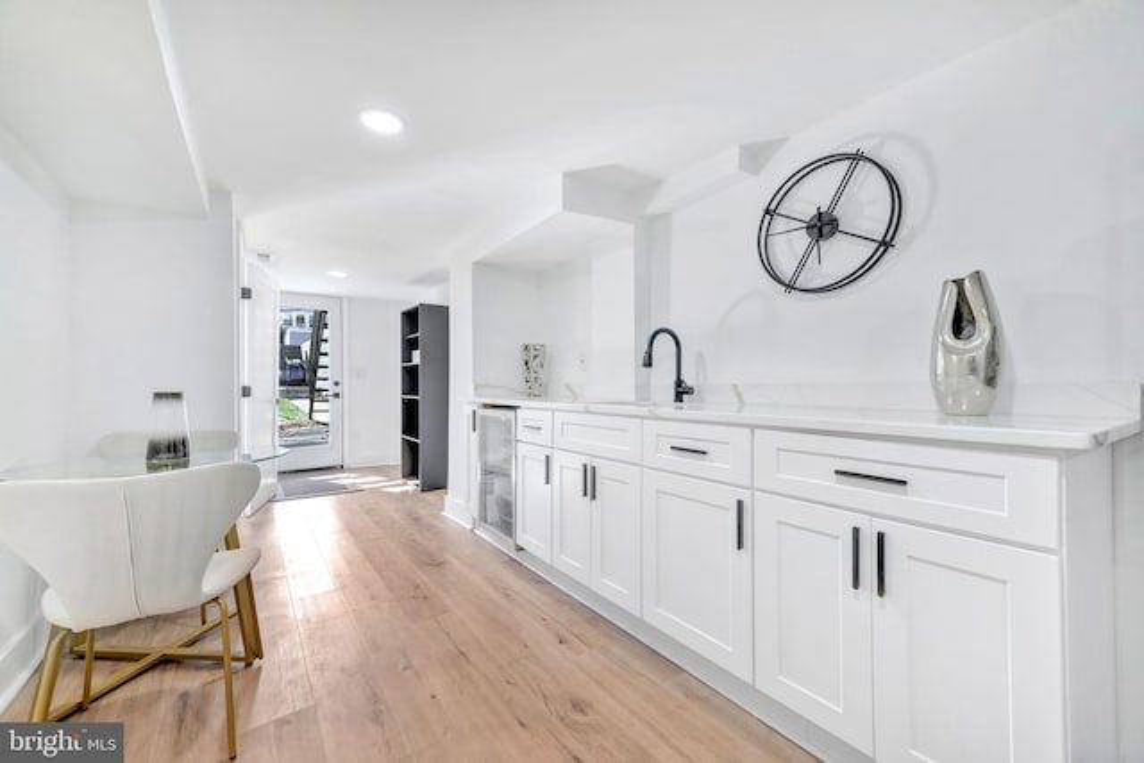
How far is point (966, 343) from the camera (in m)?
1.312
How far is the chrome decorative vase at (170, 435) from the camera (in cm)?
186.4
